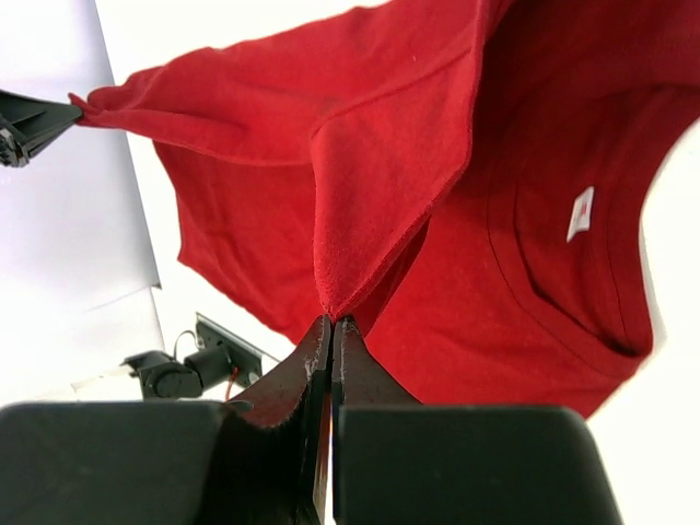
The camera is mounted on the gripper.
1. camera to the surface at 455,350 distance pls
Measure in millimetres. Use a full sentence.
The estimated depth of the surface at 455,350 from the camera is 354 millimetres.
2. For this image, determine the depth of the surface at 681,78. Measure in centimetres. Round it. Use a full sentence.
The range from the camera to the surface at 681,78 is 20 centimetres.
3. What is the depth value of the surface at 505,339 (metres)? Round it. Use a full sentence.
The distance from the camera to the surface at 505,339 is 0.32 metres.
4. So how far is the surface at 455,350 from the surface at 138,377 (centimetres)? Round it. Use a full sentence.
The vector from the surface at 455,350 to the surface at 138,377 has a length of 44 centimetres.
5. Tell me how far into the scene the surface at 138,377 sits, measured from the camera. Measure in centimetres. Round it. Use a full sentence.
Measured from the camera, the surface at 138,377 is 58 centimetres away.
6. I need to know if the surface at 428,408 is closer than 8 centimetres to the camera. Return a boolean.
True
